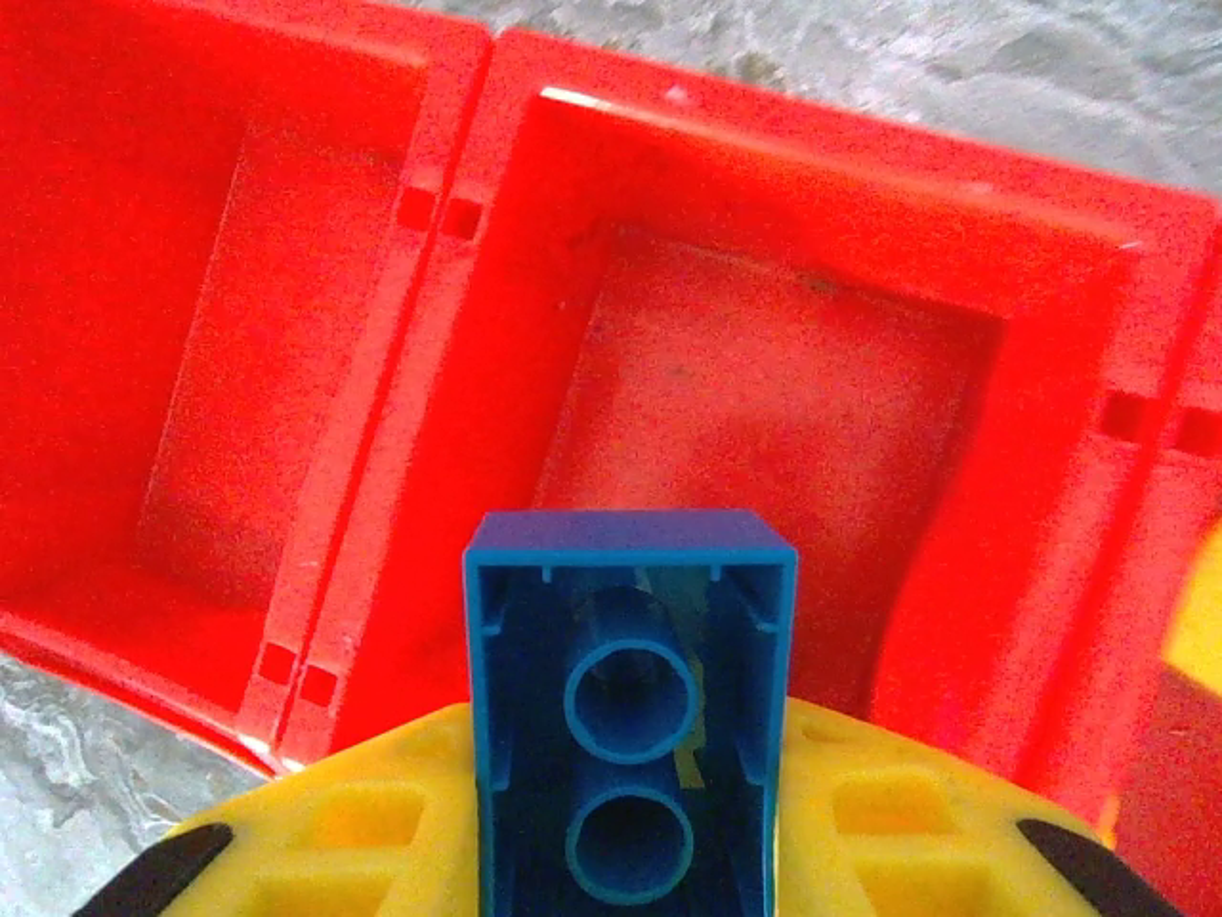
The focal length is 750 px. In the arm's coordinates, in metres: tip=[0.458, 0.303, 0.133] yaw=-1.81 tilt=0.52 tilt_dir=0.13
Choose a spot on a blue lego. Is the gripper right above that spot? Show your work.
Blue lego: at (631, 669)
Going straight down, the gripper lands at: (621, 741)
Gap right in the image ≈ 0.002 m
Gap up in the image ≈ 0.010 m
Image right, in the arm's axes = (cos(yaw), sin(yaw)) = (cos(-1.81), sin(-1.81)) = (-0.237, -0.972)
Image up, in the arm's axes = (-sin(yaw), cos(yaw)) = (0.972, -0.237)
Move = gap right * image right + gap up * image up = 0.002 * (-0.237, -0.972) + 0.010 * (0.972, -0.237) = (0.009, -0.004) m
Goal = tip + move = (0.458, 0.303) + (0.009, -0.004) = (0.467, 0.299) m
Length of the move = sqrt(0.009^2 + (-0.004)^2) = 0.010 m
Lined up (within 0.02 m)? 0.010 < 0.02, so yes
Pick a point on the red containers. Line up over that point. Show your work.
Red containers: at (480, 115)
Going straight down, the gripper lands at: (621, 741)
Gap right in the image ≈ -0.029 m
Gap up in the image ≈ 0.098 m
Image right, in the arm's axes = (cos(yaw), sin(yaw)) = (cos(-1.81), sin(-1.81)) = (-0.237, -0.972)
Image up, in the arm's axes = (-sin(yaw), cos(yaw)) = (0.972, -0.237)
Move = gap right * image right + gap up * image up = -0.029 * (-0.237, -0.972) + 0.098 * (0.972, -0.237) = (0.102, 0.005) m
Goal = tip + move = (0.458, 0.303) + (0.102, 0.005) = (0.560, 0.308) m
Length of the move = sqrt(0.102^2 + 0.005^2) = 0.102 m
Lined up before the move (within 0.02 m)? 0.102 >= 0.02, so no
